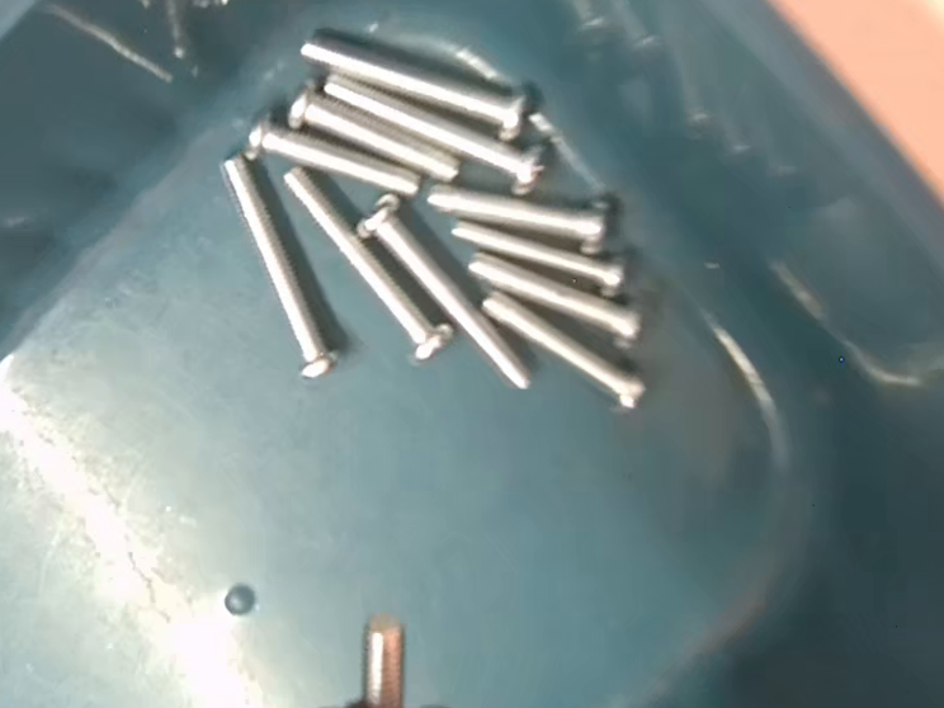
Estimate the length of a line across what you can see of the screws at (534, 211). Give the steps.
Actual size ≈ 3.4 cm
Opposite edges: (433, 185), (606, 230)
Size in the image = √((606 − 433)² + (230 − 185)²) = 179 px
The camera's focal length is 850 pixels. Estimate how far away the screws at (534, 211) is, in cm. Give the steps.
Distance from the camera = focal length × actual size ÷ size in the image = 850 × 3.4 ÷ 179 = 16.1 cm
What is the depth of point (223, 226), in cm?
16.7
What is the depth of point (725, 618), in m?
0.17
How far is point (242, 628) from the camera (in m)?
0.17
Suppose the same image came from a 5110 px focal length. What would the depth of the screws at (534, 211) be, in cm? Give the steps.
Distance from the camera = focal length × actual size ÷ size in the image = 5110 × 3.4 ÷ 179 = 97.1 cm
